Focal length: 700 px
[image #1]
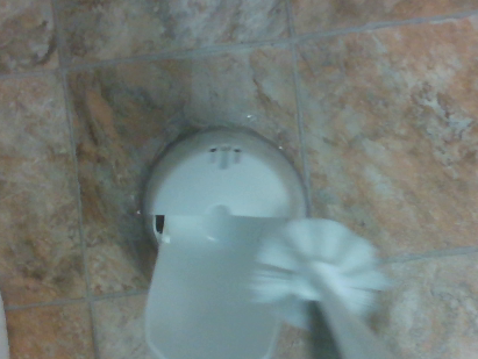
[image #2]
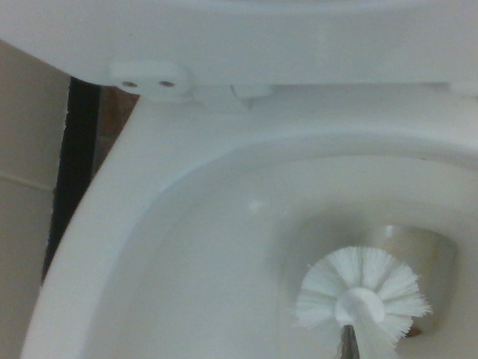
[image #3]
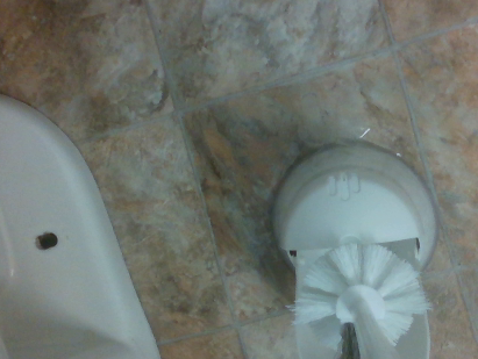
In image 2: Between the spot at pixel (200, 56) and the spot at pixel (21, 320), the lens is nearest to the spot at pixel (200, 56).
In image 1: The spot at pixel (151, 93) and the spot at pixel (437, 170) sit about 25.4 cm from each other.
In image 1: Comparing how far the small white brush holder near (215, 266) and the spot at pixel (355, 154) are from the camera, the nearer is the small white brush holder near (215, 266).
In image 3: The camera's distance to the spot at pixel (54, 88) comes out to 66.5 cm.
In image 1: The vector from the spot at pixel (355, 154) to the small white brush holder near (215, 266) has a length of 16.8 cm.
